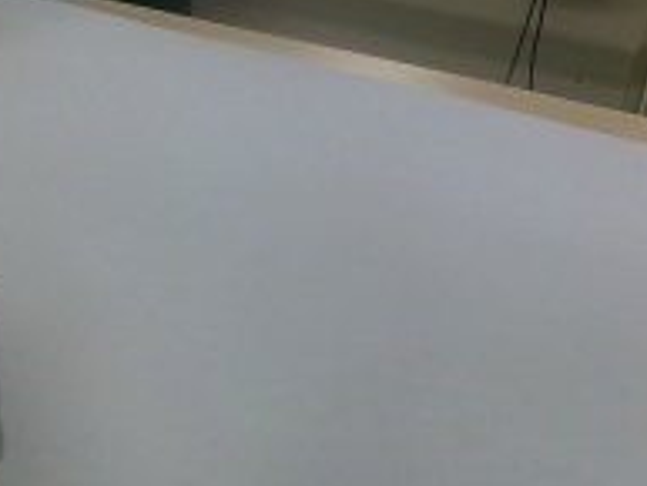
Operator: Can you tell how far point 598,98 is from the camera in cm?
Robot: 148.4
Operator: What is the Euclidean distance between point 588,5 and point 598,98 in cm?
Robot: 18.2
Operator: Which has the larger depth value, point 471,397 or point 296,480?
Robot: point 471,397
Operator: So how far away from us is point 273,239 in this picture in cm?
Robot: 29.8
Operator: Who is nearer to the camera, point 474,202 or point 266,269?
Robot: point 266,269
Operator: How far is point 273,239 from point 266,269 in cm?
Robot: 2.2
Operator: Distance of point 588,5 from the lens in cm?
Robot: 141.8
